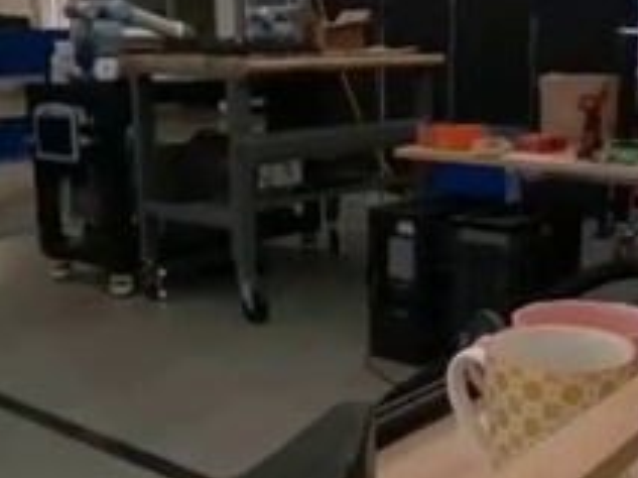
viewer distance to the spot at pixel (319, 255) (feet) = 17
viewer distance to the spot at pixel (591, 37) (feet) = 14
the spot at pixel (258, 337) z-depth (feet) = 12
d_depth(the spot at pixel (243, 183), the spot at pixel (445, 337)) (feet) = 2
the spot at pixel (548, 55) rearward offset from the spot at pixel (594, 137) (feet) = 3
